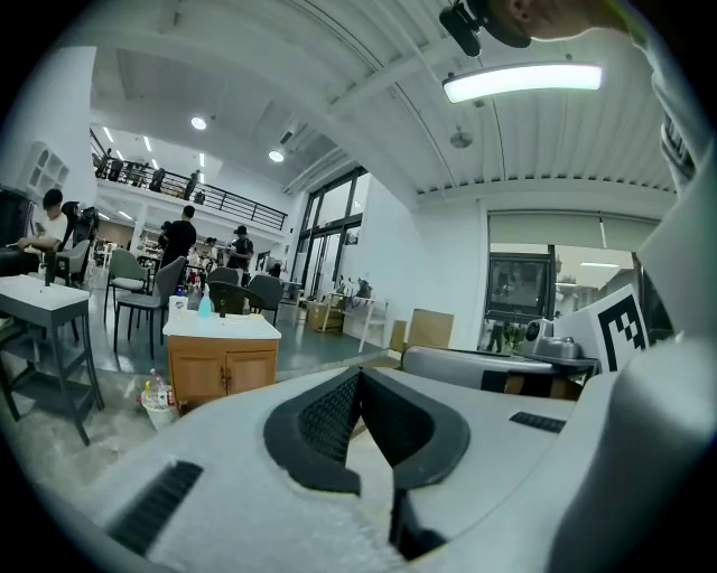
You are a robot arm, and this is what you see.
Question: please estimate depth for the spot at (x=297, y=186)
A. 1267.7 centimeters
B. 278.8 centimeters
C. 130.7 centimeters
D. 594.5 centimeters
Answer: D. 594.5 centimeters

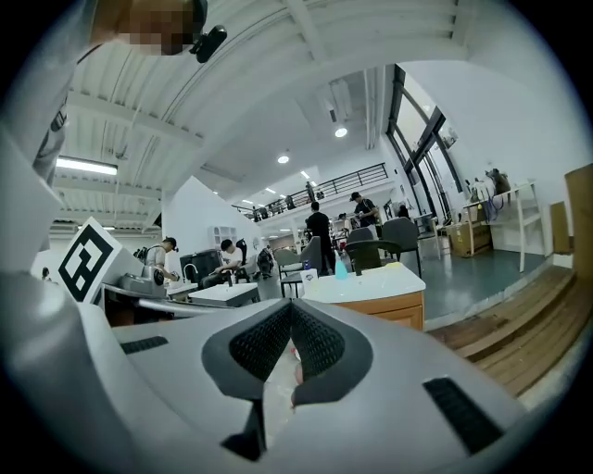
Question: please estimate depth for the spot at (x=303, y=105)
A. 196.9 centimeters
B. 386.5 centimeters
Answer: B. 386.5 centimeters

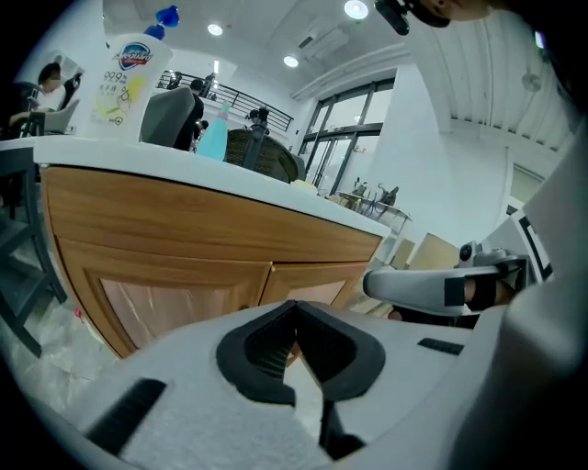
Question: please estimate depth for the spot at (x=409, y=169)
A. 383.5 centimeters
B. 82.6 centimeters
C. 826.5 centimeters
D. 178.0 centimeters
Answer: D. 178.0 centimeters

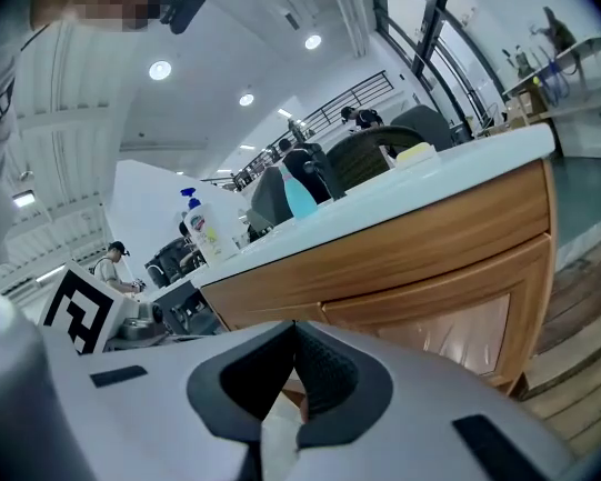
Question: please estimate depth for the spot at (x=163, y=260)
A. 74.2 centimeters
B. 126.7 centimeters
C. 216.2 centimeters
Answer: C. 216.2 centimeters

